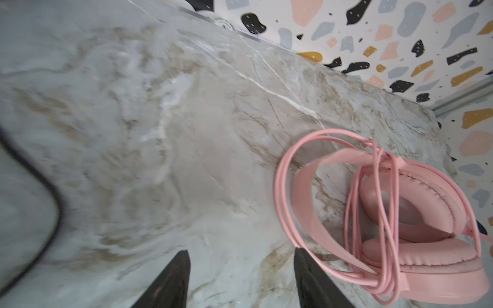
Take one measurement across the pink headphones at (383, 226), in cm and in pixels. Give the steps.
True size: about 15.6 cm
Opposite edges: (351, 282), (420, 162)
Apparent size = sqrt((420 - 351)^2 + (282 - 162)^2) = 138 px
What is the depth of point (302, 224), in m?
0.214
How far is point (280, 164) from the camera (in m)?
0.227
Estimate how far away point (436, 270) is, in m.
0.159
